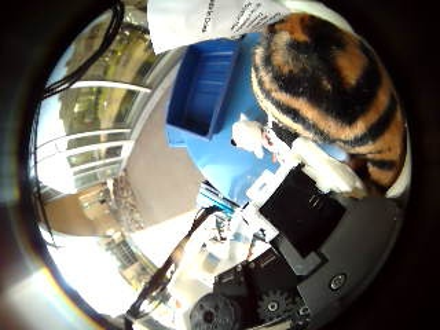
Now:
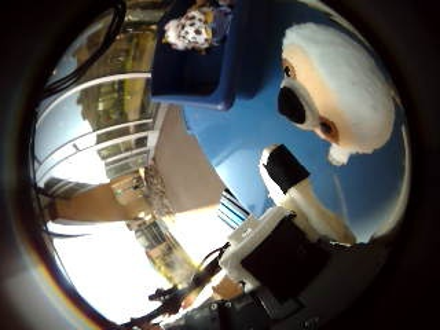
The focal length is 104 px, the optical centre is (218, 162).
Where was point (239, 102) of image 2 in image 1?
[212, 134]
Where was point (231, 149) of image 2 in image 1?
[208, 155]
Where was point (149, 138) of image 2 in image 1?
[123, 148]
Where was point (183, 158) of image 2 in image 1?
[157, 170]
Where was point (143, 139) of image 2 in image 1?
[117, 149]
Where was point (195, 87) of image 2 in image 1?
[190, 121]
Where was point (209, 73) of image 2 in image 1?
[199, 116]
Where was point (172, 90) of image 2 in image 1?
[176, 120]
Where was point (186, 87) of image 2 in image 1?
[184, 119]
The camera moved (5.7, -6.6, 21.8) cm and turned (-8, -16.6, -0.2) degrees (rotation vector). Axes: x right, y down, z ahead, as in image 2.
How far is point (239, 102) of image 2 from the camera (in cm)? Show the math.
Same point in image 1: (212, 134)
Lens distortion: too large to triangulate
Depth by eye: about 16.7 cm
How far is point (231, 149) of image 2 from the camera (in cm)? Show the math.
Same point in image 1: (208, 155)
Lens distortion: small
Without the rotation = (208, 155) rotated by (8, 16.6, 0.2) degrees = (239, 140)
Disparity in y = 140 - 149 = -9 px, too small to triangulate
Depth by eye: about 21.6 cm
